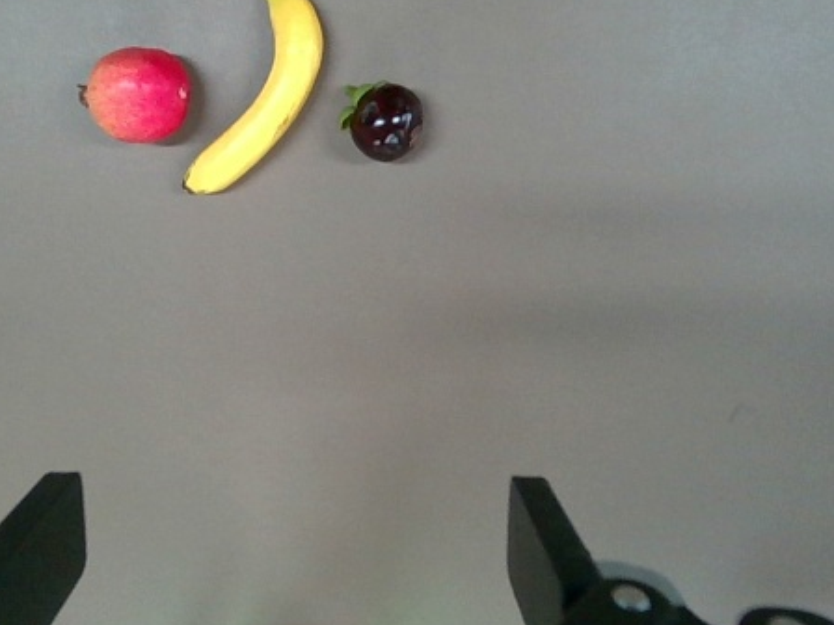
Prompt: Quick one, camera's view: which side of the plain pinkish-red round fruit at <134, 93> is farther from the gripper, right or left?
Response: Left

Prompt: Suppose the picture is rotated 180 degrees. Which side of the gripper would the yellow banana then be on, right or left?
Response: Right

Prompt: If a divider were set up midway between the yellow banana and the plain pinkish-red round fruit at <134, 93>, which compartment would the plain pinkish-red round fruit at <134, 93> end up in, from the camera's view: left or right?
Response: Left

